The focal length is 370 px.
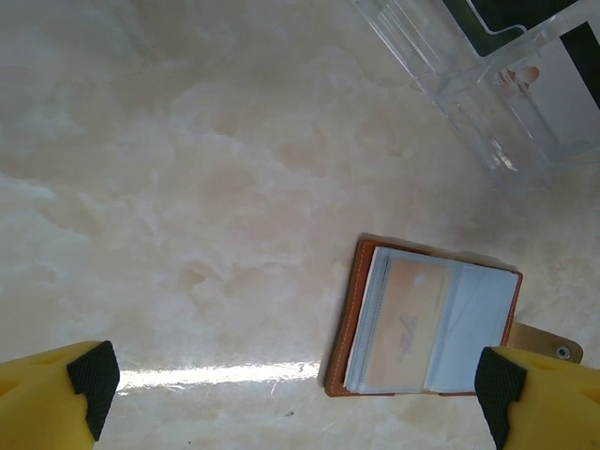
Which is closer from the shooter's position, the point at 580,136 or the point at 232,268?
the point at 232,268

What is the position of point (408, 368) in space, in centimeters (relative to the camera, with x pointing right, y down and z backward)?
(7.9, 9.7, -25.3)

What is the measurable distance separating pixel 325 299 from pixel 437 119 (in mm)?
141

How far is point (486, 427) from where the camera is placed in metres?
0.31

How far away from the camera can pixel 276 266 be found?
0.703 feet

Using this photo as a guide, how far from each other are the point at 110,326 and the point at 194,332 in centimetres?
4.2

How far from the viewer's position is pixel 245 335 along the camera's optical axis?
212 millimetres

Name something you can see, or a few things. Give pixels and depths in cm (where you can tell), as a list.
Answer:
- card holder (427, 328): 25.4 cm
- credit card (408, 323): 24.6 cm
- clear plastic compartment tray (487, 94)

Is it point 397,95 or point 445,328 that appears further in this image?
point 445,328

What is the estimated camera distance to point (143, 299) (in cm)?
18.8

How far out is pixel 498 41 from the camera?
0.21 m

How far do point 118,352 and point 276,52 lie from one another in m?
0.18

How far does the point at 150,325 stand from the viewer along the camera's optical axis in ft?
0.63

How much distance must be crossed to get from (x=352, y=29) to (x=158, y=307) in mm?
190

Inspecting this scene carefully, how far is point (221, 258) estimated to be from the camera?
20.1 centimetres

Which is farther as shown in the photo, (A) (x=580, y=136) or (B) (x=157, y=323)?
(A) (x=580, y=136)

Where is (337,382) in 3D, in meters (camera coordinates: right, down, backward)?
(0.028, 0.099, -0.235)

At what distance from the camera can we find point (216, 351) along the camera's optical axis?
0.678 ft
